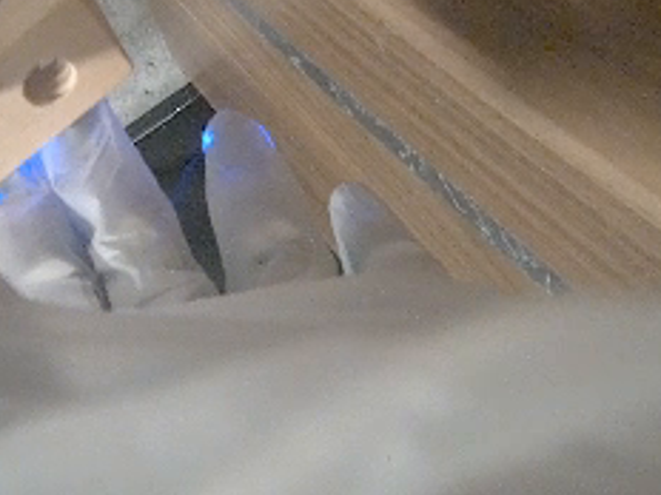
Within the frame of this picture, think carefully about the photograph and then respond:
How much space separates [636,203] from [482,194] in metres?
0.082

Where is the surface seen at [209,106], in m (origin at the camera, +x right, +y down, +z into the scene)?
(-0.146, -0.154, 0.740)

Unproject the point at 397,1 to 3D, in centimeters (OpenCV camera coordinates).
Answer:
(2.2, -8.7, 25.8)

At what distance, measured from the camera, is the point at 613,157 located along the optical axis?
210mm

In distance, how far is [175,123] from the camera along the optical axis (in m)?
0.746

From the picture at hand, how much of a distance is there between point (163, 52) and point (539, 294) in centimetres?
60.2

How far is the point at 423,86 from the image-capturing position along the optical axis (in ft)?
0.918

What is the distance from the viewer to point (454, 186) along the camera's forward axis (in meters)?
0.309

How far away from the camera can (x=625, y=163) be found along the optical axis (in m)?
0.208

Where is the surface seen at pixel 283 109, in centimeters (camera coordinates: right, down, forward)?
(-3.8, -9.4, 47.8)

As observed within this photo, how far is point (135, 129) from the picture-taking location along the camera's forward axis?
0.759 metres

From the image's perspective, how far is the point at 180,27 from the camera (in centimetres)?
62.0

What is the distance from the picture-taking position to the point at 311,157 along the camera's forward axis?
0.482 meters

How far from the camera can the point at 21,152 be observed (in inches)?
4.86
